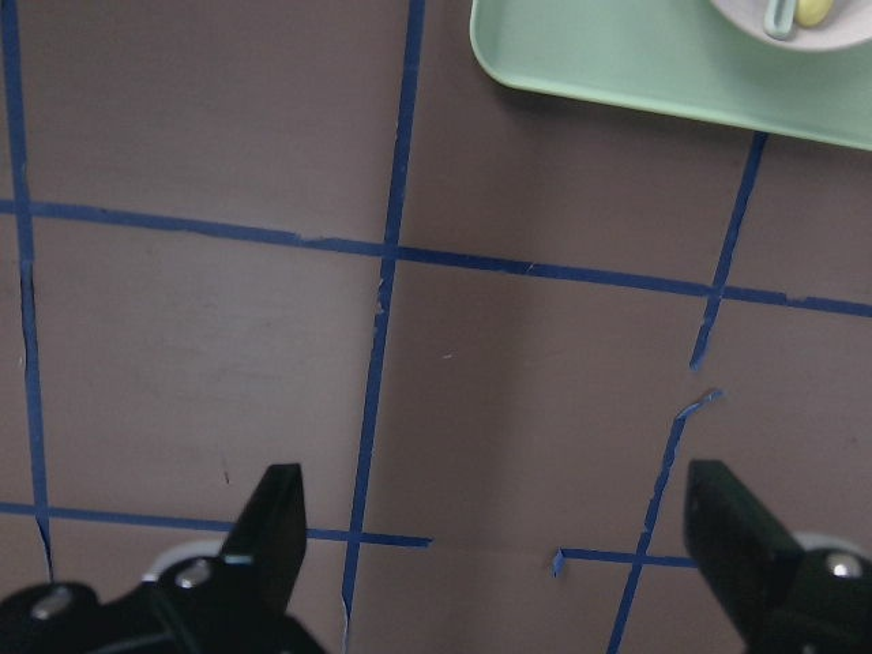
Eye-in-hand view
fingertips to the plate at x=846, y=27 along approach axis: 28.3 centimetres
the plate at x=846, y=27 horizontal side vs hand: Right
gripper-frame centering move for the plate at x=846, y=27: Right 23.2 centimetres / up 17.1 centimetres
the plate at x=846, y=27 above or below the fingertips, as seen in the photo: Above
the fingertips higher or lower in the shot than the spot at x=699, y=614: Higher
